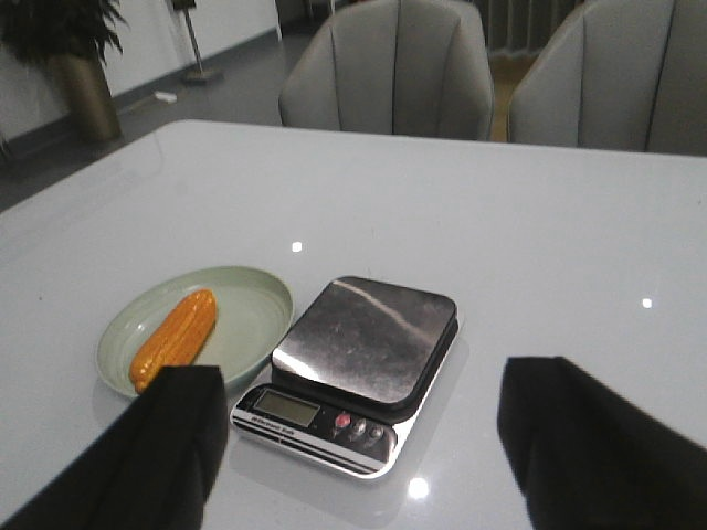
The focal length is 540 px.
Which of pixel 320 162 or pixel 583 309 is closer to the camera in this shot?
pixel 583 309

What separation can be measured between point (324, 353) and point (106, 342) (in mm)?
232

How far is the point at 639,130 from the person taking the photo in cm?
103.2

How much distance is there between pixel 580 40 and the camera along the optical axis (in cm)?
100.9

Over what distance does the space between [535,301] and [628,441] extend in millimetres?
498

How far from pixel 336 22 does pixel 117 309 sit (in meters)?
0.84

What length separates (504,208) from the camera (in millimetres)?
721

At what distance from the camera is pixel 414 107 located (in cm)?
120.3

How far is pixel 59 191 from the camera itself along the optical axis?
3.080ft

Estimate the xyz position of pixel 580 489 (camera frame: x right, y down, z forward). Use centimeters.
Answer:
(3.2, 3.3, 7.7)

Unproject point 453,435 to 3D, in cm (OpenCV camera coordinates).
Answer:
(8.1, 14.4, 43.0)

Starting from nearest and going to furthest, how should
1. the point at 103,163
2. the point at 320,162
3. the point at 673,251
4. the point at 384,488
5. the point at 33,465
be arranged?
the point at 384,488 → the point at 33,465 → the point at 673,251 → the point at 320,162 → the point at 103,163

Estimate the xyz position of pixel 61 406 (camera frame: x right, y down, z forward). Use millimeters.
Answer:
(-270, 145, 514)

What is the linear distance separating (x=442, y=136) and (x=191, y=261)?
0.67m

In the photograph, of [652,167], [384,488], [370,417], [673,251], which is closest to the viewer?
[384,488]

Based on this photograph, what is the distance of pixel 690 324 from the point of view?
506mm

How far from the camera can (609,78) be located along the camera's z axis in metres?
1.01

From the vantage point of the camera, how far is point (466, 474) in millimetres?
402

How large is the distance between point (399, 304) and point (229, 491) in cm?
21.6

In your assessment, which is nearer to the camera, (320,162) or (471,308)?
(471,308)

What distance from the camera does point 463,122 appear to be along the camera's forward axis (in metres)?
1.09

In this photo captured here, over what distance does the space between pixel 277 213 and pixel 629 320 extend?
469mm

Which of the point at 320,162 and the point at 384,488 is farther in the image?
the point at 320,162
